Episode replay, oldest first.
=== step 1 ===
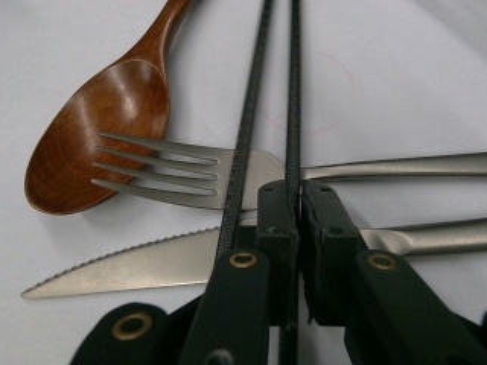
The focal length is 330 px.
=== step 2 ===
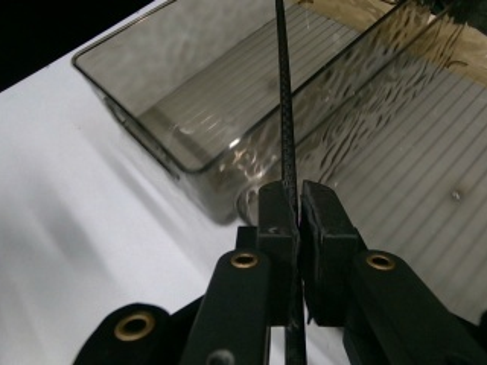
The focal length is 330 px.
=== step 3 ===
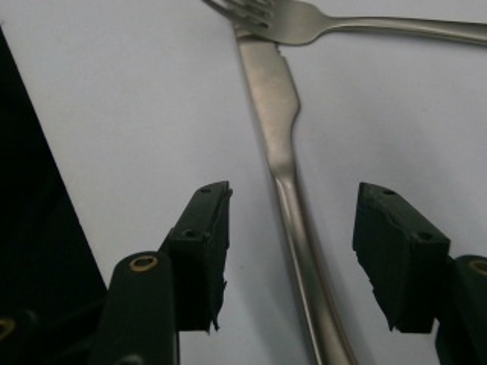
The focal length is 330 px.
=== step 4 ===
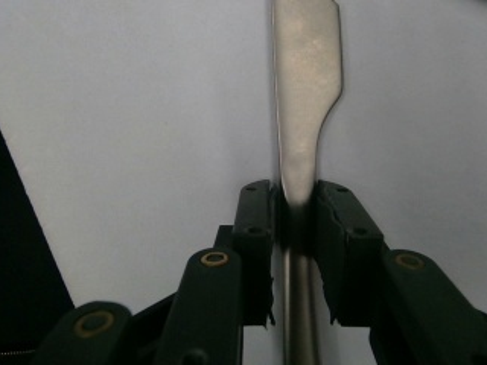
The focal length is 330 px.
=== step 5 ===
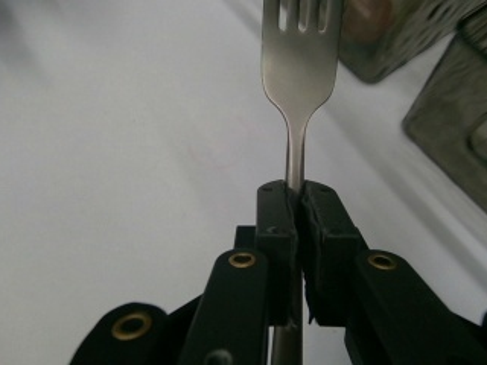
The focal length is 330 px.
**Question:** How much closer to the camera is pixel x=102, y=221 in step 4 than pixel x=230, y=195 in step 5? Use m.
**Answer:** 0.086 m.

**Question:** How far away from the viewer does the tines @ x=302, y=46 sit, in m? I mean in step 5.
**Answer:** 0.094 m.

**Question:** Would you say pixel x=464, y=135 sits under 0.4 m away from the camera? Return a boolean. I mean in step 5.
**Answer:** True

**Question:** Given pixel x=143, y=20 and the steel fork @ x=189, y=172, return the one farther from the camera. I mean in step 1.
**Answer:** Pixel x=143, y=20.

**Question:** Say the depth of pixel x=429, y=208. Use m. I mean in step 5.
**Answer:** 0.178 m.

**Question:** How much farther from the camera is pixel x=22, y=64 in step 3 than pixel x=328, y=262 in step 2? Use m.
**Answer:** 0.091 m.

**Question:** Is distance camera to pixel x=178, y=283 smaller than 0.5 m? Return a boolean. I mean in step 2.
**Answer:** True

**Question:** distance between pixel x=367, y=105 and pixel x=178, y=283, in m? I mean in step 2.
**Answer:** 0.175 m.

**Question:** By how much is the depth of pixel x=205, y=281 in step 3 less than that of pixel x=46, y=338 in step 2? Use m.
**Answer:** 0.159 m.

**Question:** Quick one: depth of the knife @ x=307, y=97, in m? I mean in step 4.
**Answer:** 0.087 m.

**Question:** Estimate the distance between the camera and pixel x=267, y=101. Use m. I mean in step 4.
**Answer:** 0.100 m.

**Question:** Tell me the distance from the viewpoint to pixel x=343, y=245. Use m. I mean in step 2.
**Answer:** 0.071 m.

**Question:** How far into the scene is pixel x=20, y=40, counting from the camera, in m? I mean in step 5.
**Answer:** 0.262 m.

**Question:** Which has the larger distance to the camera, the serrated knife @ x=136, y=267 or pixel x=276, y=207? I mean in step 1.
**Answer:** The serrated knife @ x=136, y=267.

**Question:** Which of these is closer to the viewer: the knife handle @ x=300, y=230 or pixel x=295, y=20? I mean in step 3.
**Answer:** The knife handle @ x=300, y=230.

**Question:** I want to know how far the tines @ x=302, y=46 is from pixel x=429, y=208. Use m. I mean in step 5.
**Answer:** 0.132 m.

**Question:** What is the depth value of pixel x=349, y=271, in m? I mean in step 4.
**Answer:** 0.068 m.

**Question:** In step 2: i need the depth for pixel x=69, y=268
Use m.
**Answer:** 0.251 m.

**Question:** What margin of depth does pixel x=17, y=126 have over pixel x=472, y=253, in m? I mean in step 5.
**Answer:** 0.065 m.

